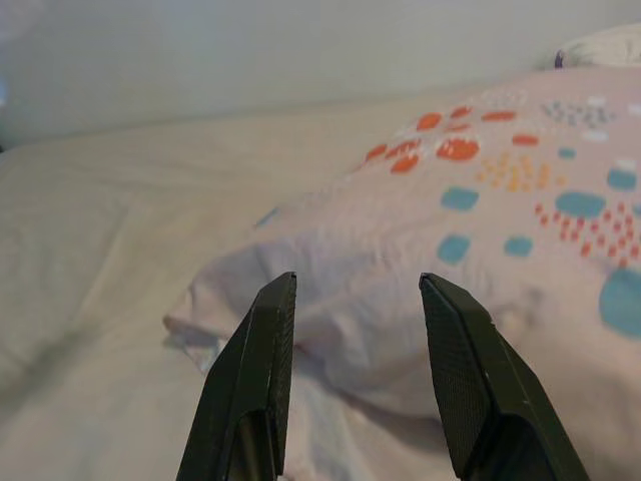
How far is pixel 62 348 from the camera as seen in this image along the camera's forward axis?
38.5 centimetres

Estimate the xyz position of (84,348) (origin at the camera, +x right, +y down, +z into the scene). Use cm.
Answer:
(-22.1, 10.6, 38.2)

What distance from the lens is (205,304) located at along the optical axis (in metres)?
0.339

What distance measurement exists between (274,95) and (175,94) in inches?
8.57

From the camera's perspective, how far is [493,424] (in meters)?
0.070

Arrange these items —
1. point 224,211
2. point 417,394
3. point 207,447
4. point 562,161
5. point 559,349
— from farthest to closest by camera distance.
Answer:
1. point 224,211
2. point 562,161
3. point 417,394
4. point 559,349
5. point 207,447

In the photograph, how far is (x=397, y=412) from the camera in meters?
0.267

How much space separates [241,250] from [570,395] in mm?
237

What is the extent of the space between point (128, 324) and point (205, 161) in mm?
414

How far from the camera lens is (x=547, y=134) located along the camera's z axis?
337mm

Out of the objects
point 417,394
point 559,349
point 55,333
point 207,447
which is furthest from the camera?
point 55,333

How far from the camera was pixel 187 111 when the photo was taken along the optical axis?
91.9cm

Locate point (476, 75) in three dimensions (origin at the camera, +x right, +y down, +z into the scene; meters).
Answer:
(0.368, -0.374, 0.953)

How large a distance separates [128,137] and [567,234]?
0.863 meters

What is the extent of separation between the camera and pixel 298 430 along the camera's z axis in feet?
0.932

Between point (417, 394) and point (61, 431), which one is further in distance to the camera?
point (61, 431)

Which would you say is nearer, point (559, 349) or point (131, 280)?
point (559, 349)

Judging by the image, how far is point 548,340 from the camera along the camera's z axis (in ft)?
0.676

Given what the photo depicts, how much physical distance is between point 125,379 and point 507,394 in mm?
350

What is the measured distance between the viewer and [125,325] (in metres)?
0.404

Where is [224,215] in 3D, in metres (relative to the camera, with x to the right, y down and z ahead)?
(-0.134, -0.027, 0.576)

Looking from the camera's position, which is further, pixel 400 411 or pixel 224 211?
pixel 224 211

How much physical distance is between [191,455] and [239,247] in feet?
0.909
